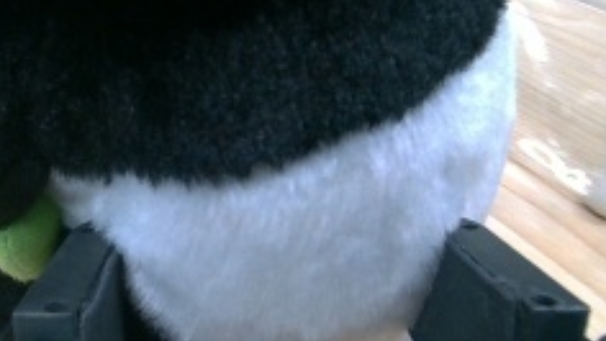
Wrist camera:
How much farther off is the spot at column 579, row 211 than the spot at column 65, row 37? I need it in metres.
0.119 m.
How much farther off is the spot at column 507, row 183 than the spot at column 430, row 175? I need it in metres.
0.110 m.
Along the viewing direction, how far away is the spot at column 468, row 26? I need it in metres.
0.081 m.
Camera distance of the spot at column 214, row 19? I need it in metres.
0.070 m.
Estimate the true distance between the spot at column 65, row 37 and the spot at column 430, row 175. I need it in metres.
0.053 m.
